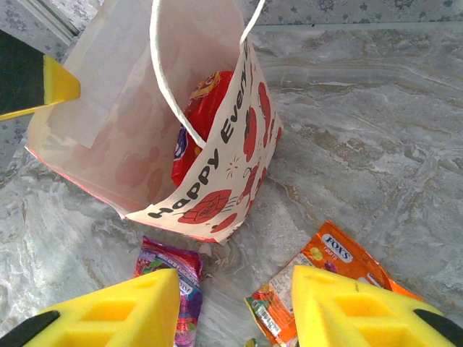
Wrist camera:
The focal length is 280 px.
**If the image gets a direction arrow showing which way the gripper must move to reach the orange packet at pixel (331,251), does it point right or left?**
right

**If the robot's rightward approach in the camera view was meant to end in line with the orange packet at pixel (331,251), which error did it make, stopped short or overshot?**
stopped short

